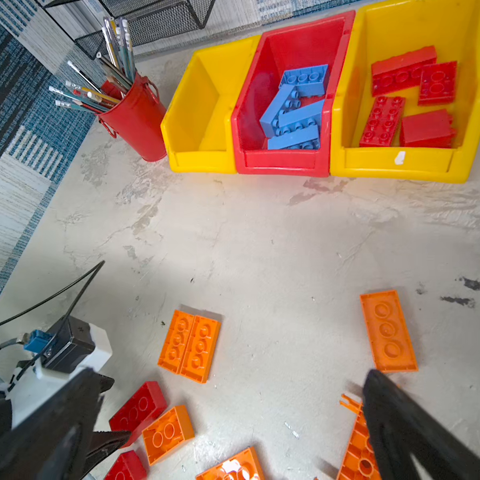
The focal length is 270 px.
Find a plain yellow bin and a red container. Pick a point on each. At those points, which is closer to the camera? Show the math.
Plain yellow bin: at (396, 27), depth ≈ 30.3 cm
Red container: at (311, 44), depth ≈ 35.5 cm
Depths: 30.3 < 35.5
Closer to the camera: plain yellow bin
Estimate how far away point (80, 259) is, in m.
0.491
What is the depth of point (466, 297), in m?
0.235
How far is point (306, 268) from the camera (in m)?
0.305
